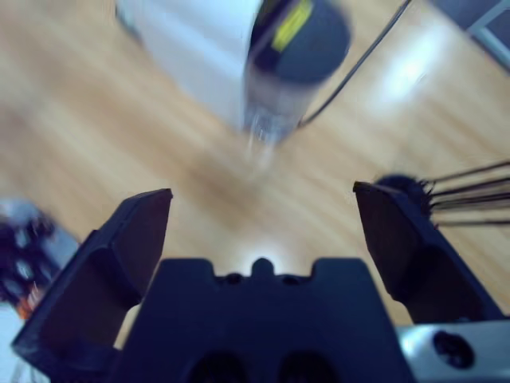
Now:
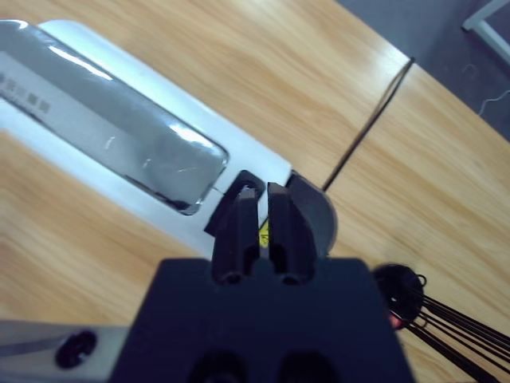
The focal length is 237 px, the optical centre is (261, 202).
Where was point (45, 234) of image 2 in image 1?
[65, 113]
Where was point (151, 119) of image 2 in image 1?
out of view
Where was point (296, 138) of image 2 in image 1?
hidden
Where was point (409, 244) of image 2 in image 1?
[416, 157]
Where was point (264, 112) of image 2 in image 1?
hidden
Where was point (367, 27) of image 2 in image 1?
out of view
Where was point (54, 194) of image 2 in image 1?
[79, 79]
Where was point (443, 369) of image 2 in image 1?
hidden
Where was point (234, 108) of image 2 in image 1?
hidden
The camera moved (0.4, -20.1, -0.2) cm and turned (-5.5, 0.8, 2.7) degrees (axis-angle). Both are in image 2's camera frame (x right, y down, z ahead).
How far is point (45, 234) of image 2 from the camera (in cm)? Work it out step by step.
Same point in image 1: (65, 113)
Lens distortion: small
With the camera's turn undone = (65, 113) rotated by (5.5, -0.8, -2.7) degrees = (46, 95)
Parallax in y = 95 − 234 = -139 px
Pixels from centre = 95 − 202 = -107 px
Depth = (focal length × move down − pixels from centre × move ahead) ÷ parallax = (237 × (-20.1) − (-107) × (-0.2)) ÷ (-139) = (-4763.7 − 21.4) ÷ (-139) = -4785.1 ÷ (-139) = 34.4 cm
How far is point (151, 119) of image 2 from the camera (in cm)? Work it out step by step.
Same point in image 1: out of view, so can't triangulate
Depth by eye ≈ 14.7 cm
